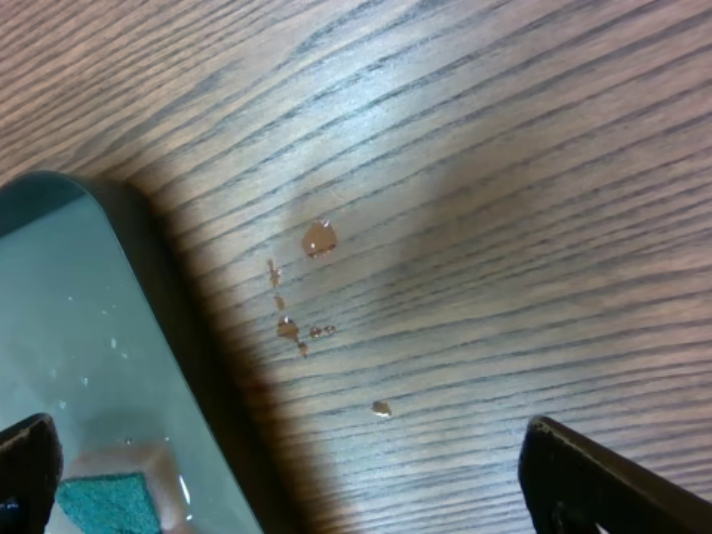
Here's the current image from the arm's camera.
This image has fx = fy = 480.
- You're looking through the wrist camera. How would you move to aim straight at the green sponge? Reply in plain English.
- 8.4 centimeters left and 11.9 centimeters down, roughly.
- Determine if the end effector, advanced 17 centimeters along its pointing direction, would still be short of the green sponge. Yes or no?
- no
